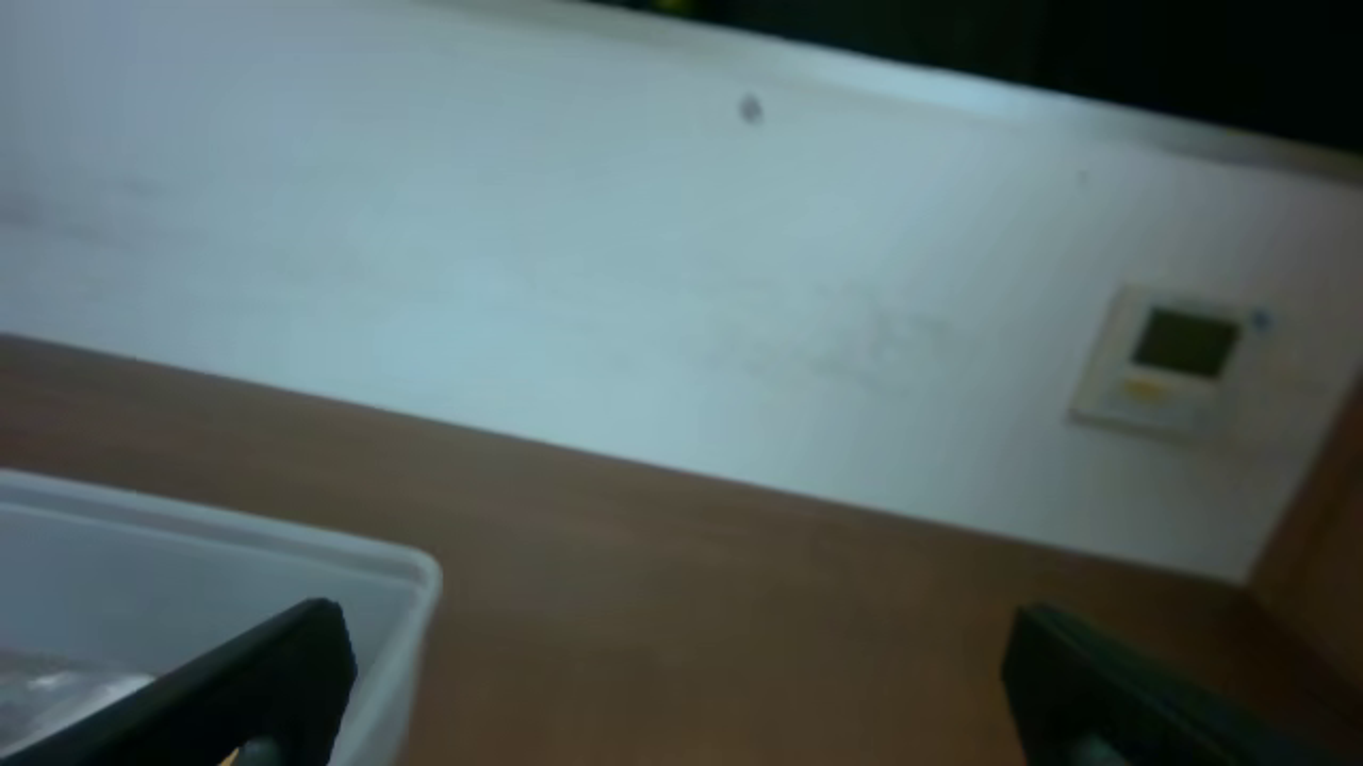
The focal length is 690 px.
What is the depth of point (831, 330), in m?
0.629
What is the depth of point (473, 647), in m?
0.418
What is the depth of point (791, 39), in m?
0.552
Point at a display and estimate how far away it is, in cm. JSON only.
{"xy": [1170, 356], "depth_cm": 59.9}
